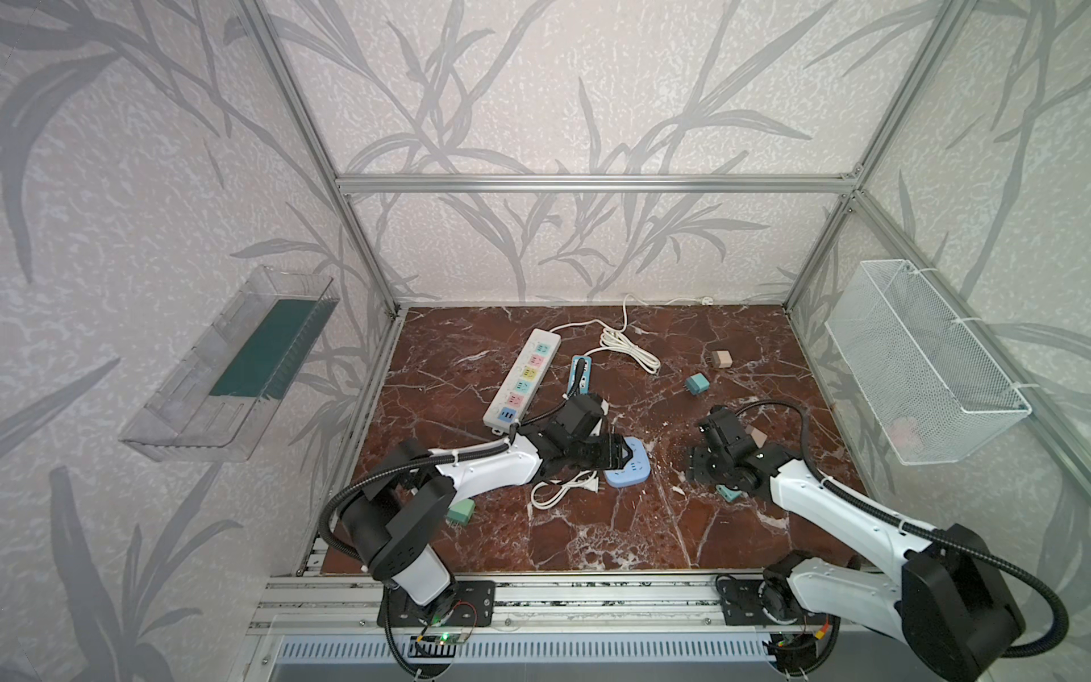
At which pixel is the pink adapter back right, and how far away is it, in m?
(721, 358), 1.090 m
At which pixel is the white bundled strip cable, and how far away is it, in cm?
(613, 339), 112.3 cm
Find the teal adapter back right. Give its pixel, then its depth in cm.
(696, 383), 104.2 cm
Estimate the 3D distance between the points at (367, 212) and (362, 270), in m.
0.17
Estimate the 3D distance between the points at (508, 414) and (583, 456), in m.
0.29
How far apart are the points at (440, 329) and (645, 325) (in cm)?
59.0
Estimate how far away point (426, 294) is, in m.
1.26
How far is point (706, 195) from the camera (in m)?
1.03
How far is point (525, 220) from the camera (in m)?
1.08
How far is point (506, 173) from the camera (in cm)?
97.2
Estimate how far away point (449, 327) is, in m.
1.21
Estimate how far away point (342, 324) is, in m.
1.05
